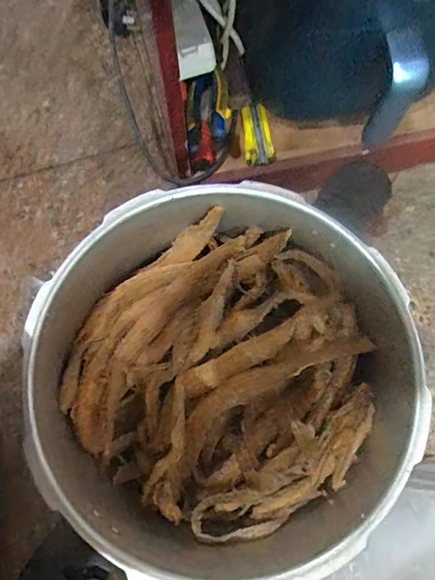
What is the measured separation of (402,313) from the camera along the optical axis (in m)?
0.381

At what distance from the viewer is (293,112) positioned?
1.851 feet

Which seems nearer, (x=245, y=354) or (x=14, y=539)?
(x=245, y=354)

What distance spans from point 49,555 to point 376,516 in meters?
0.261

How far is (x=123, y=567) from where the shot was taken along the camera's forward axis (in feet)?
1.071

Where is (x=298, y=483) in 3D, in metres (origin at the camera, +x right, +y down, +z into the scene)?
(0.083, 0.198, 0.440)

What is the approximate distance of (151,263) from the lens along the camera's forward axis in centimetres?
51.7

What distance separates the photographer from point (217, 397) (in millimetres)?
470

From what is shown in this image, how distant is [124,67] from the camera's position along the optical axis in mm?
707

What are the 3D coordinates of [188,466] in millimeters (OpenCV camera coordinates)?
(-32, 193, 470)

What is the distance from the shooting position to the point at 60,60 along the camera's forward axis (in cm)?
75.0

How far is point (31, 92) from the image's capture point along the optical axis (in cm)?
70.1

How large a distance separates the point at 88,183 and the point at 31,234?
11.4 centimetres

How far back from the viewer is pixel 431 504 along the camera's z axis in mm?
431

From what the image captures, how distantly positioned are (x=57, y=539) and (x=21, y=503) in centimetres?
22.1

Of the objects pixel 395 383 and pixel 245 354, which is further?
pixel 245 354

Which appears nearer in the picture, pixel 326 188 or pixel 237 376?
pixel 326 188

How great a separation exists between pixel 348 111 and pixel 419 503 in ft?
1.504

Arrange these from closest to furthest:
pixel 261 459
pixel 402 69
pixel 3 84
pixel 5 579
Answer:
pixel 402 69, pixel 261 459, pixel 5 579, pixel 3 84

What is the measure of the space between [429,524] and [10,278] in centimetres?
59.6

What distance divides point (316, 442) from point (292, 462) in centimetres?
4.1

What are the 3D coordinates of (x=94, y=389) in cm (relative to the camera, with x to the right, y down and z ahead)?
(-12.5, 10.1, 43.6)

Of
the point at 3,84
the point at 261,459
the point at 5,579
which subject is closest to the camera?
the point at 261,459
